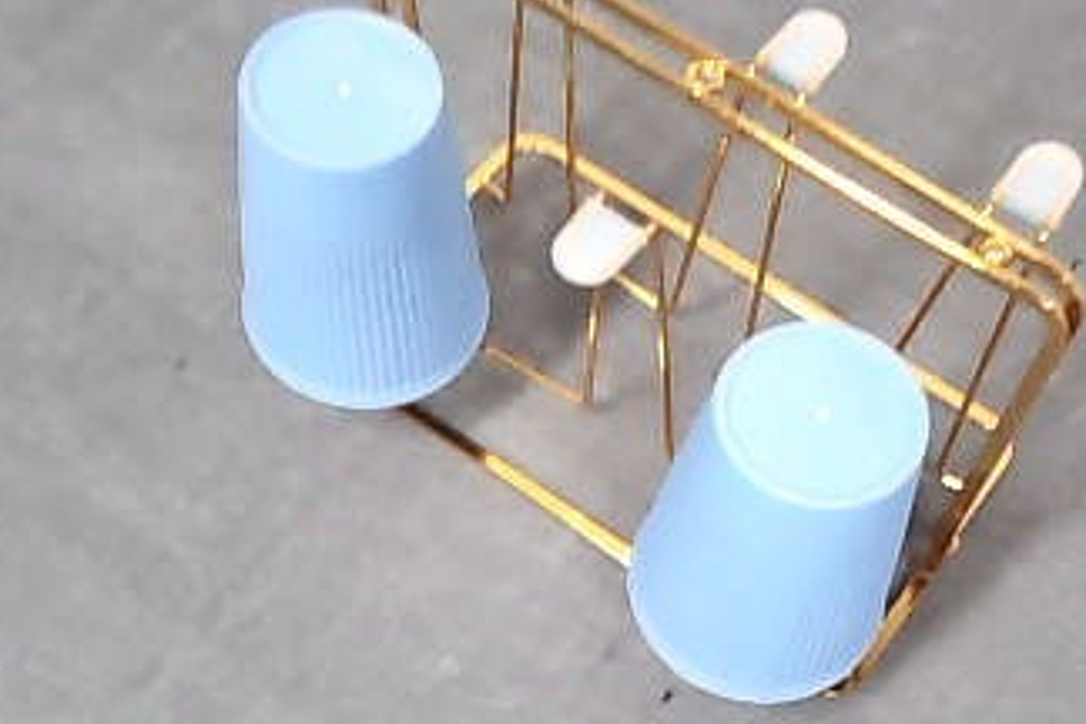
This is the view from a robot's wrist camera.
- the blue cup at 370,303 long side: 120 millimetres
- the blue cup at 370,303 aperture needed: 64 millimetres
